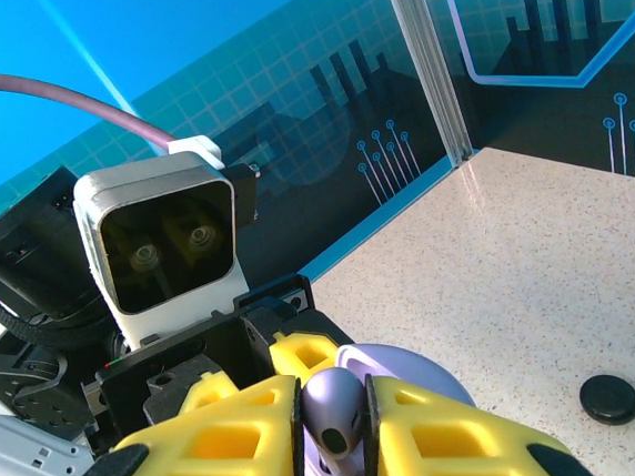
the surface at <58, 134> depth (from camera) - 0.618 metres
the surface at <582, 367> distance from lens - 0.454 metres
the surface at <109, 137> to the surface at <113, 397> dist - 0.591 metres
